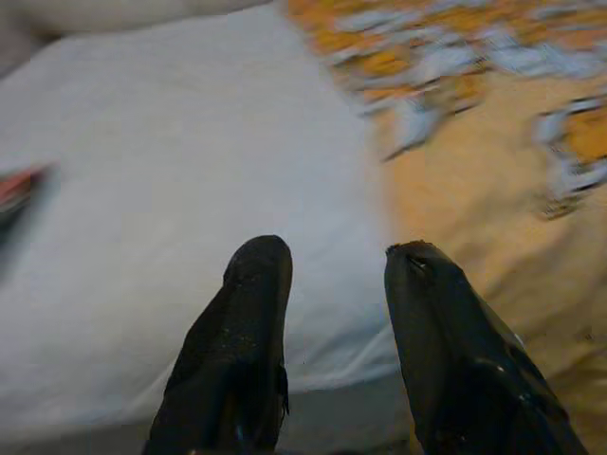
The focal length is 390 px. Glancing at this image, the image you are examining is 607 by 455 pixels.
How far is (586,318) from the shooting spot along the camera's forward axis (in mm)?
382

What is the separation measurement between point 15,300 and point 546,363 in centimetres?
52.9

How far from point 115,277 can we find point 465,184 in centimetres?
36.0

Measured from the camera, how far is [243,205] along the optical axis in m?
0.435

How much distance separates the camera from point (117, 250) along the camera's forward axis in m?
0.403

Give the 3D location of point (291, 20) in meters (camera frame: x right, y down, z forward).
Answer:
(-0.026, -0.468, 0.845)

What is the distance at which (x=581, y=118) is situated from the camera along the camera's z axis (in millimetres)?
432

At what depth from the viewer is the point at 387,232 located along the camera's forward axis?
397 mm

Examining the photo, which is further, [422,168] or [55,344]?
[422,168]

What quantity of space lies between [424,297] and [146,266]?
1.180 feet

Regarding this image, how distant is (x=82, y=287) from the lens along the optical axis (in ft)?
1.229

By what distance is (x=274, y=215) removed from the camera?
0.418 meters

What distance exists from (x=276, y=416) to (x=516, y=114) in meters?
0.480

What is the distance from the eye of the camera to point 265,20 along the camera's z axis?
0.851 m

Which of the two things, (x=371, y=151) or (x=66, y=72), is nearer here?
(x=371, y=151)

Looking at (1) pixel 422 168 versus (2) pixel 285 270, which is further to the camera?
(1) pixel 422 168

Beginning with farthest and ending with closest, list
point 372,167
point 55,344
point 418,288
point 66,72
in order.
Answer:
point 66,72
point 372,167
point 55,344
point 418,288

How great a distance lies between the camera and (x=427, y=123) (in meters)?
0.461

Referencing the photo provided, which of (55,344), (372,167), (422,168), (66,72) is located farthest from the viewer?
(66,72)

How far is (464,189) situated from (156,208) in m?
0.338

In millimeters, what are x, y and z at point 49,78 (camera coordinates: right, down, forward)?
(-552, -336, 836)

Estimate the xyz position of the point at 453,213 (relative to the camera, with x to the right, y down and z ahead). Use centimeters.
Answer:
(14.5, -1.7, 37.1)

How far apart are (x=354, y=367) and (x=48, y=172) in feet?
1.581
